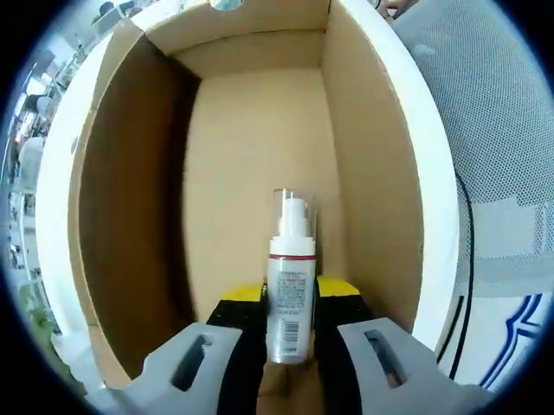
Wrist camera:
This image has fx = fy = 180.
How far is the spot at column 249, row 193 from where the picture was taken (cm)? Round it. Return JSON. Answer: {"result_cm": 14}
In this image, is the spot at column 338, row 219 over 7.4cm away from the camera? Return JSON. Answer: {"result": true}
Estimate the distance that separates the spot at column 222, row 89 and the spot at column 325, row 210. In cm, please. Round it. Return JSON. Answer: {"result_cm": 15}
Would the spot at column 222, row 89 be more than 30cm from the camera in this shot? Return JSON. Answer: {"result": false}
Please report the distance between the lens and the spot at column 335, row 174. In cm, please. Round it. Return JSON. Answer: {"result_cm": 14}
What's the distance between the spot at column 335, row 174 and the spot at column 142, row 191 (cm)? Round it. Return JSON. Answer: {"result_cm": 15}
